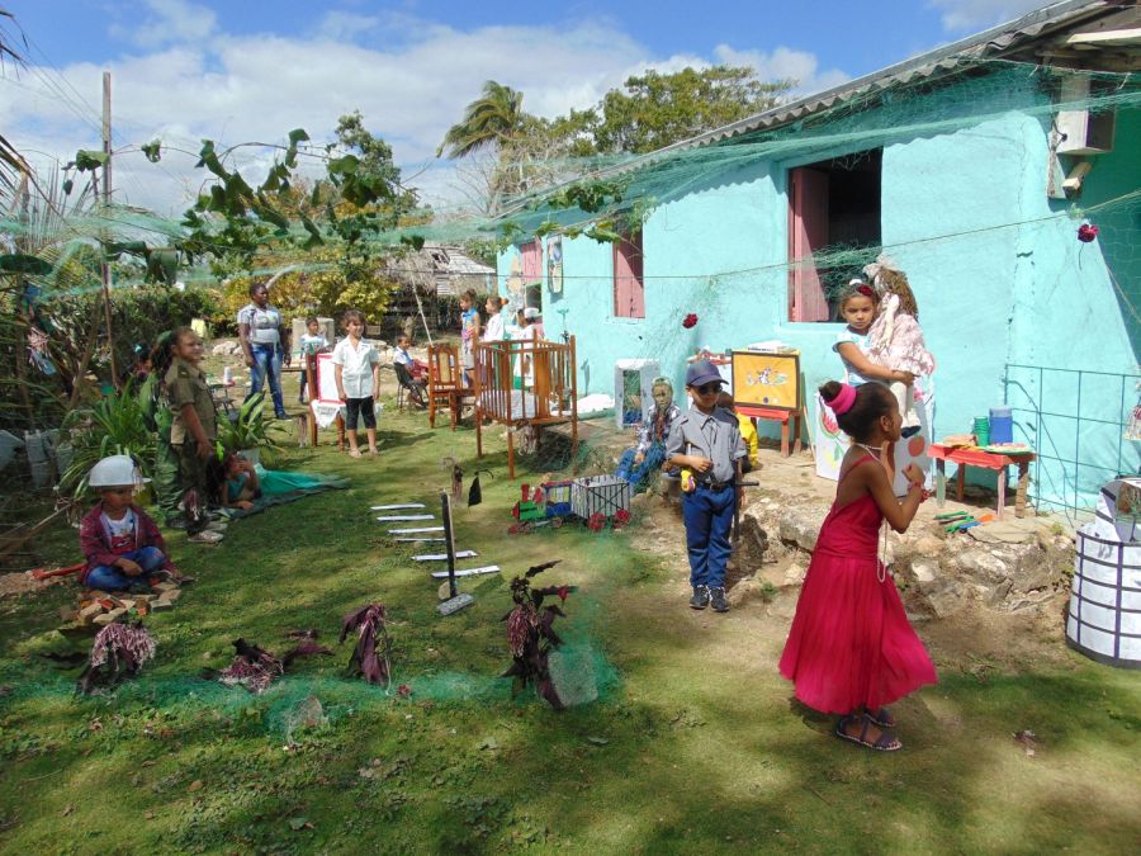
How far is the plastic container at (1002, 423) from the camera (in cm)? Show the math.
Edges: (1000, 406), (1002, 444)
Physical size ≈ 26.4 cm
Apparent size = √((1002 - 1000)² + (444 - 406)²) = 38 px
Focal length ≈ 790 px
Distance from the camera = focal length · physical size / apparent size = 790 · 26.4 / 38 = 548.8 cm
